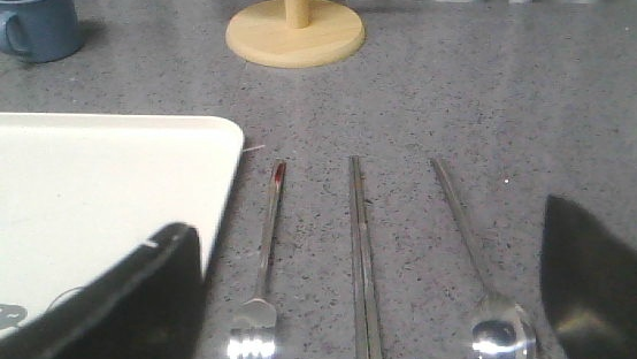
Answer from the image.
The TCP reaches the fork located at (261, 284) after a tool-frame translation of 6.7 centimetres to the left, 15.3 centimetres down and 18.6 centimetres forward.
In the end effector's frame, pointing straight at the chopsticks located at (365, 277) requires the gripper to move down.
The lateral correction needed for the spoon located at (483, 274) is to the right.
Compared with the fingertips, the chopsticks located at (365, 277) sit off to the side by 0.4 centimetres to the left.
